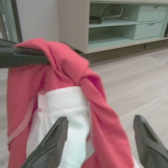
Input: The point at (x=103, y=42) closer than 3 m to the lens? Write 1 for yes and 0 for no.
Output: 1
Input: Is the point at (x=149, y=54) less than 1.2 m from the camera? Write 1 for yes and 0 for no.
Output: 0
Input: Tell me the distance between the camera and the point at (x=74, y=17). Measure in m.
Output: 1.30 m.
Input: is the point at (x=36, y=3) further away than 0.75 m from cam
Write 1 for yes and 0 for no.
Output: 1
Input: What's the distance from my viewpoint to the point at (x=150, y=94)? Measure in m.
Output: 1.12 m.
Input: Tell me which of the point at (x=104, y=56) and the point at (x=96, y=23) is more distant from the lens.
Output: The point at (x=104, y=56).
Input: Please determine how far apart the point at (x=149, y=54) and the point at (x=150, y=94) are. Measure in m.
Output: 0.88 m.
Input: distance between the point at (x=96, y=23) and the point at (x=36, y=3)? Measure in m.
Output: 0.49 m.
